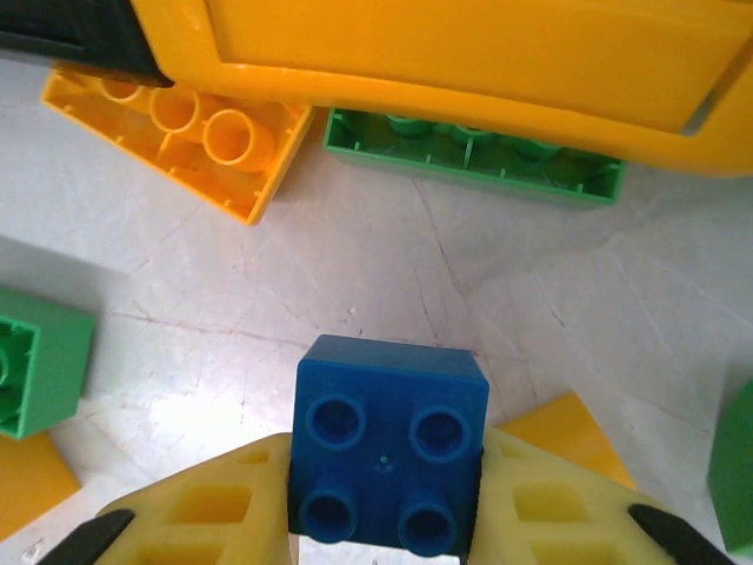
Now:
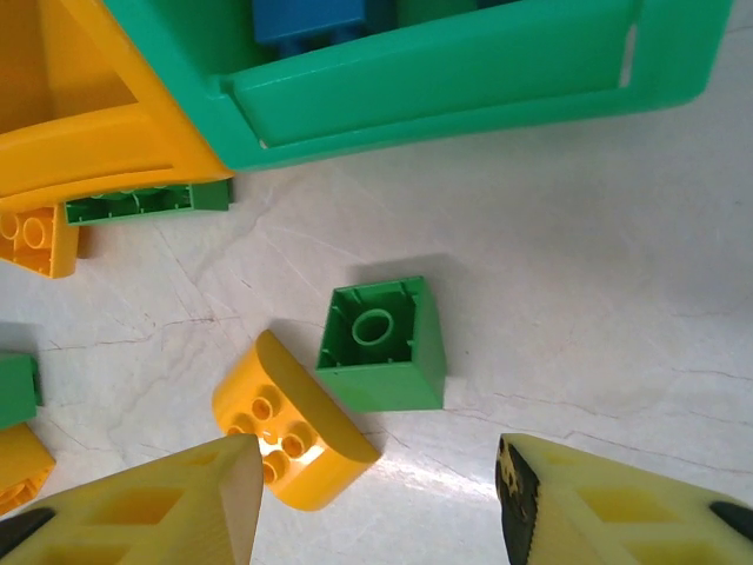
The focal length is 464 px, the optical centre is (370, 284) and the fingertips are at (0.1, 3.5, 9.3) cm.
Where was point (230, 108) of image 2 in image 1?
out of view
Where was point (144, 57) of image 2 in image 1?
out of view
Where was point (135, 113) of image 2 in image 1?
[719, 17]
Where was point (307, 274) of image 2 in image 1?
[669, 334]
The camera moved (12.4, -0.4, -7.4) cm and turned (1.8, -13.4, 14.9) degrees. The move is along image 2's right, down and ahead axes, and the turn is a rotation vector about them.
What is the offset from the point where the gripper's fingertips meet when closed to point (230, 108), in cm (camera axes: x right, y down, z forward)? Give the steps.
Same point in image 1: out of view, so can't triangulate
Depth ≈ 11.8 cm
Right of the camera = (x - centre x) * depth / focal length = (230 - 370) * 11.8 / 464 = -3.6 cm
Down from the camera = (y - centre y) * depth / focal length = (108 - 284) * 11.8 / 464 = -4.5 cm
Offset = (right, down, depth) - fingertips = (-3.6, -4.5, 11.8) - (0.1, 3.5, 9.3) = (-3.7, -8.0, 2.5) cm
Is that point where the fingertips would close? no
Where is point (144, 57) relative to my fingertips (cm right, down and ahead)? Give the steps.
Same point in image 1: out of view, so can't triangulate
Depth ≈ 10.9 cm
Right of the camera = (x - centre x) * depth / focal length = (144 - 370) * 10.9 / 464 = -5.3 cm
Down from the camera = (y - centre y) * depth / focal length = (57 - 284) * 10.9 / 464 = -5.3 cm
Offset = (right, down, depth) - fingertips = (-5.3, -5.3, 10.9) - (0.1, 3.5, 9.3) = (-5.4, -8.8, 1.6) cm
Is that point where the fingertips would close? no
